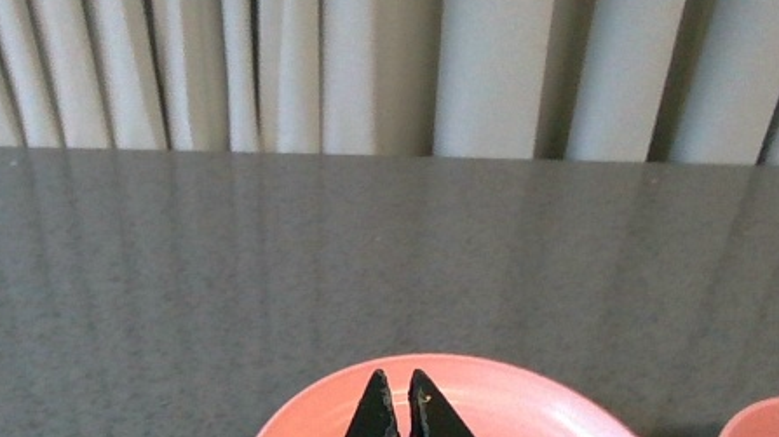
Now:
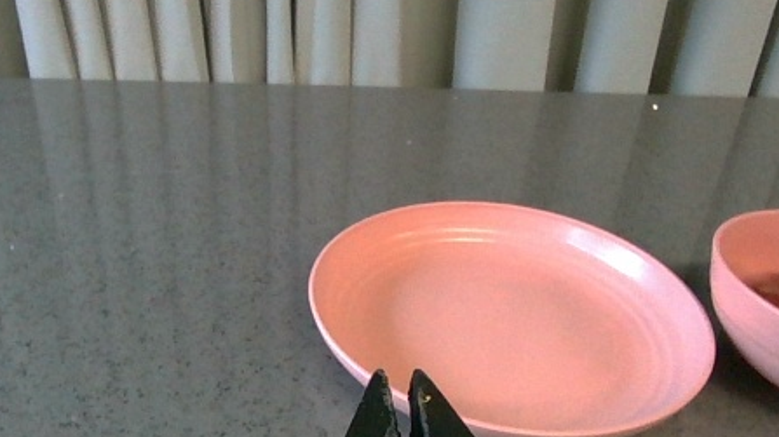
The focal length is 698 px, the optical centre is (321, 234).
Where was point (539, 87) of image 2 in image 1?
[527, 154]
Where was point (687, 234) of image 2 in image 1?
[686, 377]
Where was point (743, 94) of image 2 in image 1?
[751, 162]
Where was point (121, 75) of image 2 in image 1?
[70, 142]
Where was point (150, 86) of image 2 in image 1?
[103, 155]
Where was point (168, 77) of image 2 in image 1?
[121, 143]
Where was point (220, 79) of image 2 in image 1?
[179, 145]
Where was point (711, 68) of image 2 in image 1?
[718, 130]
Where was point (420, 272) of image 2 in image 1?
out of view
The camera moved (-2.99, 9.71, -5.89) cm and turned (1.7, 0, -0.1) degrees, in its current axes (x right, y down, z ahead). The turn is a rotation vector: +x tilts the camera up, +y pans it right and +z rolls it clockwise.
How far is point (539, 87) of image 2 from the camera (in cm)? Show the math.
Match in image 1: (527, 154)
Lens distortion: small
With the camera's turn undone = (527, 154) rotated by (-1.7, 0, 0.1) degrees = (527, 175)
Disparity in y = 175 − 87 = 88 px
Pixels from centre = 175 − 234 = -59 px
Depth = (focal length × move down − pixels from centre × move ahead) / disparity = (698 × 9.71 − (-59) × (-5.89)) / 88 = (6777.58 − 347.51) / 88 = 6430.07 / 88 = 73.1 cm
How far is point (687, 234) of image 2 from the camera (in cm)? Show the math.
Match in image 1: (686, 377)
Lens distortion: small
With the camera's turn undone = (686, 377) rotated by (-1.7, 0, 0.1) degrees = (688, 399)
Disparity in y = 399 − 234 = 165 px
Pixels from centre = 399 − 234 = 165 px
Depth = (focal length × move down − pixels from centre × move ahead) / disparity = (698 × 9.71 − 165 × (-5.89)) / 165 = (6777.58 − (-971.85)) / 165 = 7749.43 / 165 = 47.0 cm
